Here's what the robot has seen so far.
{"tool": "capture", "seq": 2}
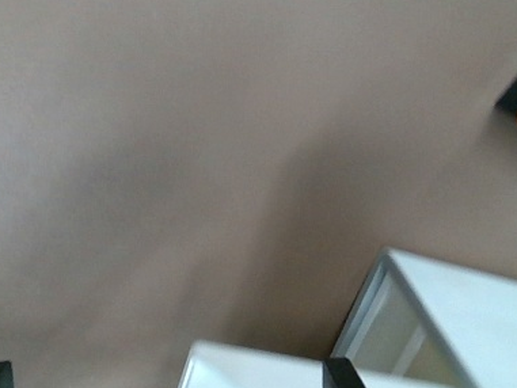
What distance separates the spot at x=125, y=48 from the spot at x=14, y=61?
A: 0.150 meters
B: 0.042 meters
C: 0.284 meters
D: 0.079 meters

D

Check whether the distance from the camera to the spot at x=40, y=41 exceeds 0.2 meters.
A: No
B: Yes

B

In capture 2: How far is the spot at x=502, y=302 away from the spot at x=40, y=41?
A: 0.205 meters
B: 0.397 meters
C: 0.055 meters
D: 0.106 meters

B

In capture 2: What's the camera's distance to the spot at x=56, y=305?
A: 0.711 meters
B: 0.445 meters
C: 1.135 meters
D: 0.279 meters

B

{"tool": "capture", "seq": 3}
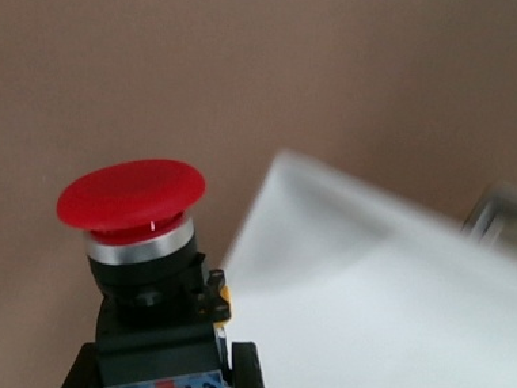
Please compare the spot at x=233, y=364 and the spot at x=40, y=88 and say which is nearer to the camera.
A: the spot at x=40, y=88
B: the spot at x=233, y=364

B

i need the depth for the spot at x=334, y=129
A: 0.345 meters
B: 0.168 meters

A

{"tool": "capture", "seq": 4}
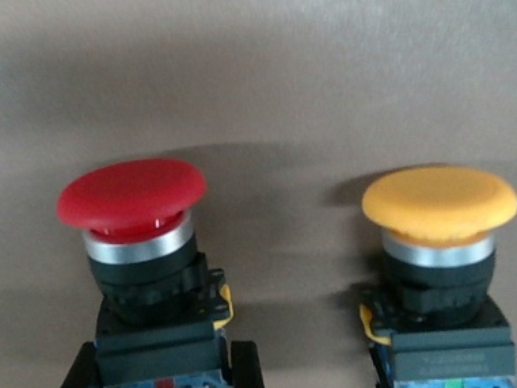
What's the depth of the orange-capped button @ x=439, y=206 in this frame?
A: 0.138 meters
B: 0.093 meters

A

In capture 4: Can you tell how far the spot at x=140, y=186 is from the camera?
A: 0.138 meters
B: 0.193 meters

A

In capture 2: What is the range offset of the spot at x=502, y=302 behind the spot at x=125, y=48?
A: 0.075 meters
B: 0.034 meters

A

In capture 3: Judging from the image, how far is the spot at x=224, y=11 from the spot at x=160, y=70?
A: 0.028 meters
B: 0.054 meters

B

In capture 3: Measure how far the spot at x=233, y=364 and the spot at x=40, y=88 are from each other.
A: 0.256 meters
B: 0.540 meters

A

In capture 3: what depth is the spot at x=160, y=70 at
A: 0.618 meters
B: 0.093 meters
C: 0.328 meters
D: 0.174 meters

C

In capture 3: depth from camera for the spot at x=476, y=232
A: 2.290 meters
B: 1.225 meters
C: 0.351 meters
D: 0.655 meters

C

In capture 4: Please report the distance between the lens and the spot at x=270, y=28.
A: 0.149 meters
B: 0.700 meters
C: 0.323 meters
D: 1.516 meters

A

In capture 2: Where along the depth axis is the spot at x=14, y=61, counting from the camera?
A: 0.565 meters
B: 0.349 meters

B

